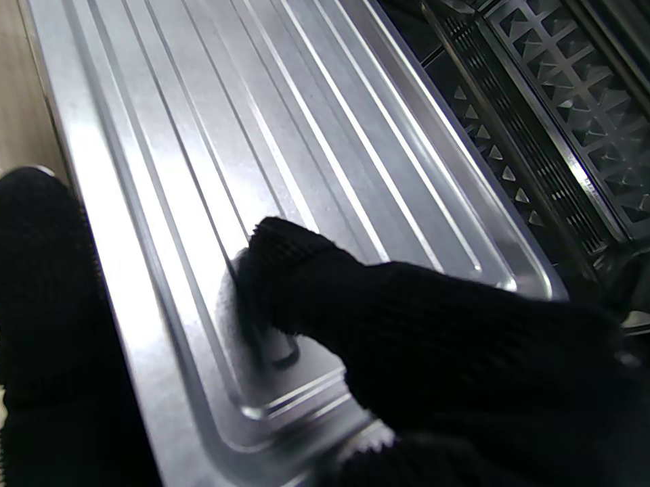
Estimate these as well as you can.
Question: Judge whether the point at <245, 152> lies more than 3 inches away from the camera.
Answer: Yes.

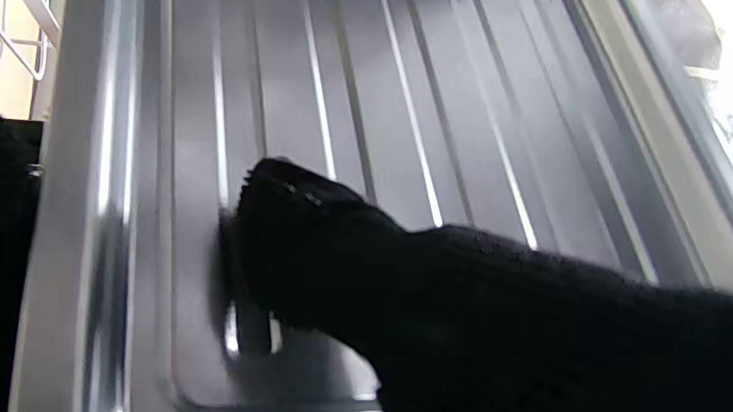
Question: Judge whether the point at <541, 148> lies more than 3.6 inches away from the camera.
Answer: Yes.

